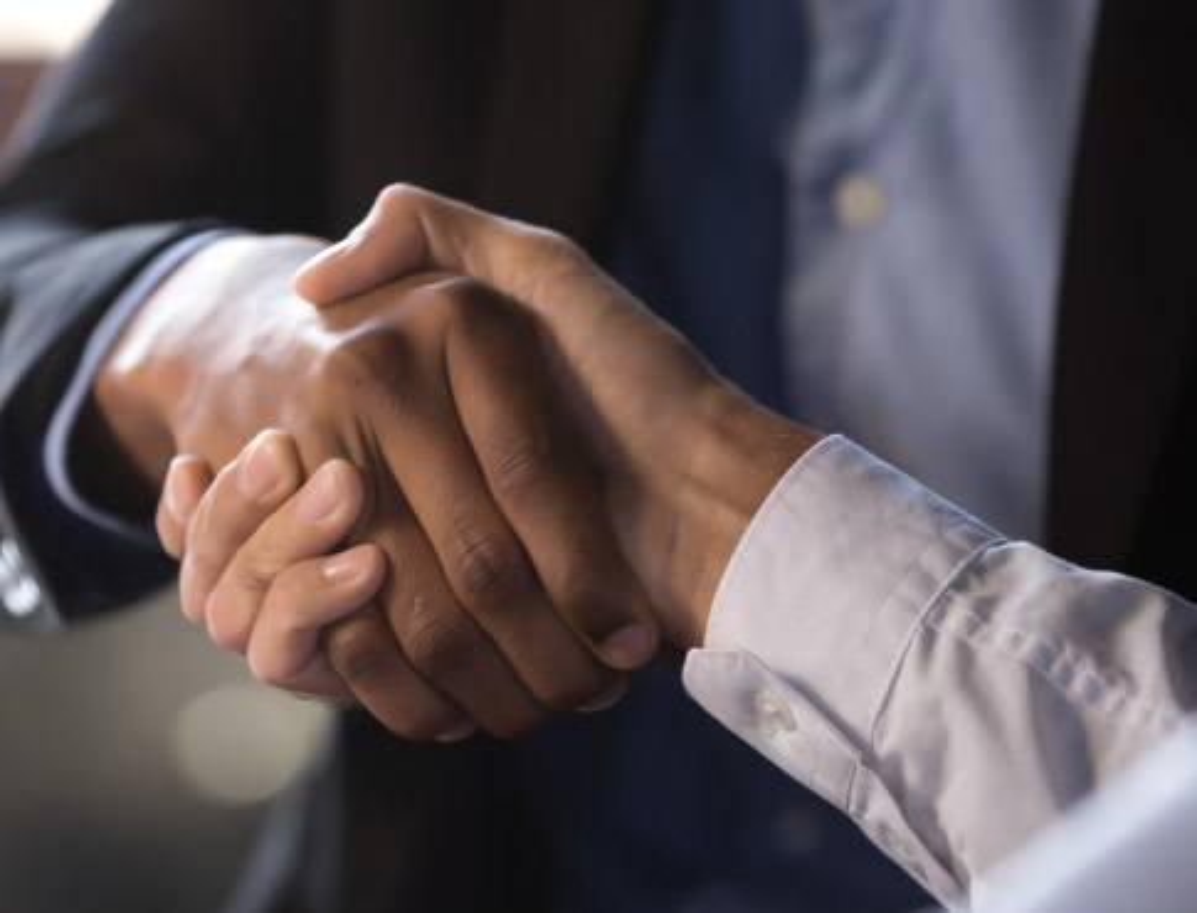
| distance camera to the shirt cuff near (828,610) | 49 cm |
| distance camera to the spot at (45,526) | 61 cm |
| distance camera to the spot at (206,277) | 59 cm |
| distance camera to the spot at (334,383) | 52 cm |
| distance camera to the spot at (440,361) | 52 cm |
| dist the spot at (45,526) to the shirt cuff near (828,610) | 26 cm |
